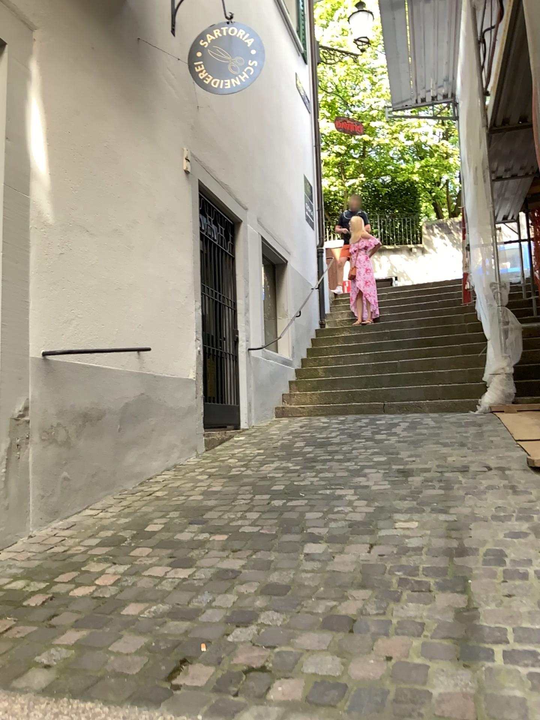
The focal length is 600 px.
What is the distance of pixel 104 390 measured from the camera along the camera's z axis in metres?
3.55

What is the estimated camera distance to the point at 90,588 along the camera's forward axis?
212cm

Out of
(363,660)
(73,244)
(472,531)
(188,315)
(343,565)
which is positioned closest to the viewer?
(363,660)

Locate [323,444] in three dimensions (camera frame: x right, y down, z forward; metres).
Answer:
(0.41, 0.67, 4.64)

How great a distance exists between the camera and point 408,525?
2502 millimetres

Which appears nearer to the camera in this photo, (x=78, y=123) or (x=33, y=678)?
(x=33, y=678)

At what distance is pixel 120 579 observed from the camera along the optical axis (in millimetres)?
2176

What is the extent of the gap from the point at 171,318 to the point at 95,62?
172 centimetres

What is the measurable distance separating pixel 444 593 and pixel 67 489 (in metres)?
2.06

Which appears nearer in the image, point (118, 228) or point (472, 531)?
point (472, 531)

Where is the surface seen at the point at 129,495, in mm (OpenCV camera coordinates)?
(-822, 795, 3480)

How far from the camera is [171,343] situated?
4.39 m

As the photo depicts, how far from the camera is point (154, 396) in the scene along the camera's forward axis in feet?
13.5

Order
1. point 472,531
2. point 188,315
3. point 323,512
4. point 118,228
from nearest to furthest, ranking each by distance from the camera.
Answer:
point 472,531 → point 323,512 → point 118,228 → point 188,315

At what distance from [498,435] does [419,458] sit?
91 centimetres

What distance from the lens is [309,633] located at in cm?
166

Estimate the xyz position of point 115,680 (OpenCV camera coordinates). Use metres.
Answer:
(-0.39, 0.80, 1.49)

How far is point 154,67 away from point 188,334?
1989 mm

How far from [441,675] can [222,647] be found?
1.89ft

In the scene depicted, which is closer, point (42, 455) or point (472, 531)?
point (472, 531)

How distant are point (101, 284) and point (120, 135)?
1.07m

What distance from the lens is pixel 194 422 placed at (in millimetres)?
4723

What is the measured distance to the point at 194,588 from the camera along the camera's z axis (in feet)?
6.72
